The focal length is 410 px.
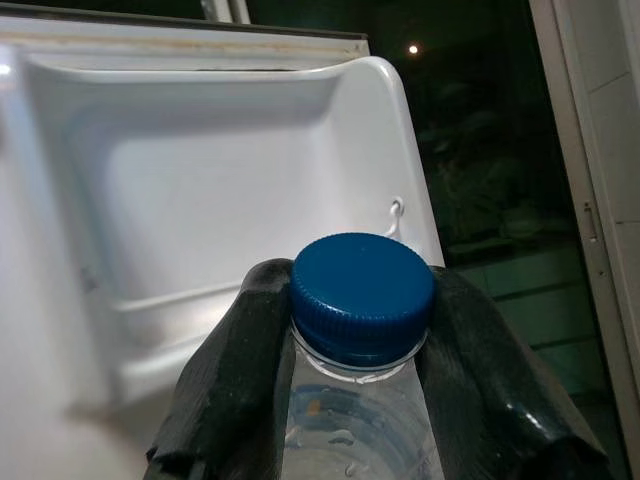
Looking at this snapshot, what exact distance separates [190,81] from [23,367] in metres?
0.172

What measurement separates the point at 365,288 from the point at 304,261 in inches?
0.55

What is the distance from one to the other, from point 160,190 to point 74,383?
0.109 metres

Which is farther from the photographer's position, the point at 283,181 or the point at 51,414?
the point at 283,181

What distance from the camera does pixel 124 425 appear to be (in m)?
0.200

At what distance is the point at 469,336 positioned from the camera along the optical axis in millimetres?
67

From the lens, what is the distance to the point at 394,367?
7.8 centimetres

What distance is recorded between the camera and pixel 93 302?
201mm

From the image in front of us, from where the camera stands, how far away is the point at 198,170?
0.252 meters

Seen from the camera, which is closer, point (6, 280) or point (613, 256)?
point (6, 280)

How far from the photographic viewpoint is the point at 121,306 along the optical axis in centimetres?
21.3

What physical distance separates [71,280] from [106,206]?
44 mm

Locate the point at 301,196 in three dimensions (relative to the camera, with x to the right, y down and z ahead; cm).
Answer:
(-1.6, -3.1, 29.0)

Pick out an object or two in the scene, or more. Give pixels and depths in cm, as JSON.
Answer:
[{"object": "blue cap", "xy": [363, 295], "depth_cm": 7.3}]

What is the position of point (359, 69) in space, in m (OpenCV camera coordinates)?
(0.024, -0.116, 0.275)

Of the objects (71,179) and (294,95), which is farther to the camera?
(294,95)

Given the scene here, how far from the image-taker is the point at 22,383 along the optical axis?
19.5cm

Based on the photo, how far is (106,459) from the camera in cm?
21.2
